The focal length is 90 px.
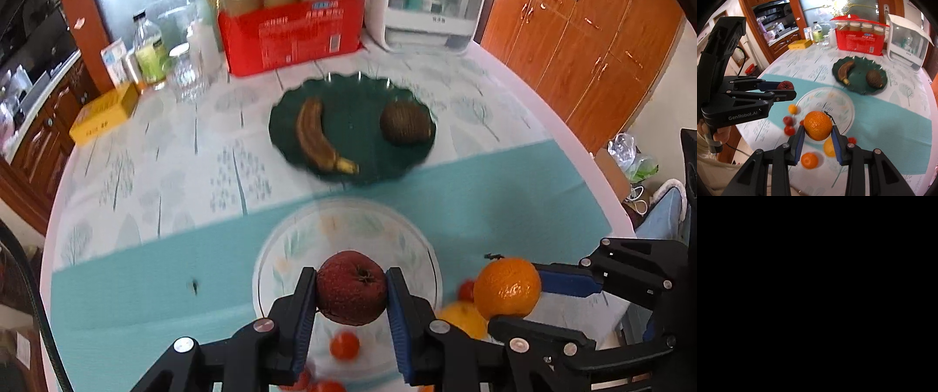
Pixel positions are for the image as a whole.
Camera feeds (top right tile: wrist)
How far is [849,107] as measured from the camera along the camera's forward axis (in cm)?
28.1

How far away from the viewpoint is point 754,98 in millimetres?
91

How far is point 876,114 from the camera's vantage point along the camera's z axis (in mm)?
246

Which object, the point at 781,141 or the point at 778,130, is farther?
the point at 778,130

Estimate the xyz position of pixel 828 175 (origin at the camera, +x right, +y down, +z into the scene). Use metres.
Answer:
(0.027, 0.187, 0.185)

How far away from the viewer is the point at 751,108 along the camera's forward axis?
7.1cm

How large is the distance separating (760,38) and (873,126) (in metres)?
1.507

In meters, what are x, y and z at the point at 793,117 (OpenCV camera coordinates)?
(-0.082, 0.047, 0.302)

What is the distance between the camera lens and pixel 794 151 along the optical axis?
73 millimetres

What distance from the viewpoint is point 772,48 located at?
3.833 ft

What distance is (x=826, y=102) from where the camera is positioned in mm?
308

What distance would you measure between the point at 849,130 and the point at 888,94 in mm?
207

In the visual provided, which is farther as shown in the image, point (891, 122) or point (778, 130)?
point (778, 130)

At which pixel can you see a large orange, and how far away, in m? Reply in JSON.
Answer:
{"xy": [818, 125], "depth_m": 0.107}

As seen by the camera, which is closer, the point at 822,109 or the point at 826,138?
the point at 826,138

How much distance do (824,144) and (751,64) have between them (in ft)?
5.307

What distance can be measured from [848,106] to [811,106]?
12.3cm

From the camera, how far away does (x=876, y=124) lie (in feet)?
0.751
